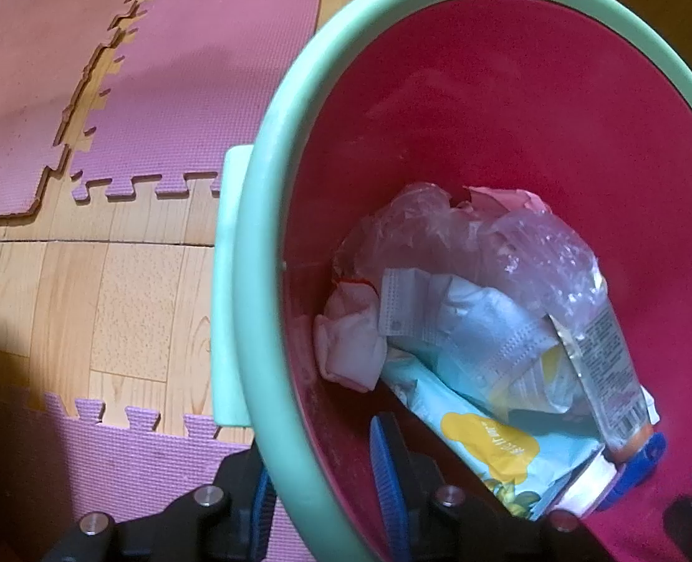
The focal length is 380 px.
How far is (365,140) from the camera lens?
0.167 metres

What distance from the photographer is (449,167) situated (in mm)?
221

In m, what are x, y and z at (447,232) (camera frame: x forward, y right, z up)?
(0.203, 0.056, 0.028)

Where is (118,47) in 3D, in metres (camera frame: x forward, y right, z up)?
(0.369, -0.294, 0.324)

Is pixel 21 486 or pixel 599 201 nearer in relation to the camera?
pixel 599 201

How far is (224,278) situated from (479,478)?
0.507 feet

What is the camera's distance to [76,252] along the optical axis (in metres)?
0.318

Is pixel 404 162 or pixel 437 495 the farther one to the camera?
pixel 404 162

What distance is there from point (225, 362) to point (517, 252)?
0.128 meters

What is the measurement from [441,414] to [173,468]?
250mm

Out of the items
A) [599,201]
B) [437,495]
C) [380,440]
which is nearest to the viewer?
[437,495]

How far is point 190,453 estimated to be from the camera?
29.3 cm

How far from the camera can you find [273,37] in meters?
0.377

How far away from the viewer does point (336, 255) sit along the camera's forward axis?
25.4cm

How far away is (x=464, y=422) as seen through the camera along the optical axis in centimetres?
18.3

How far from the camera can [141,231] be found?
1.074 feet

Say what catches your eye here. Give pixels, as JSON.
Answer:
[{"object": "blue cap", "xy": [641, 460]}]

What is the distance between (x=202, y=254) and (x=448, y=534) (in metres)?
0.313
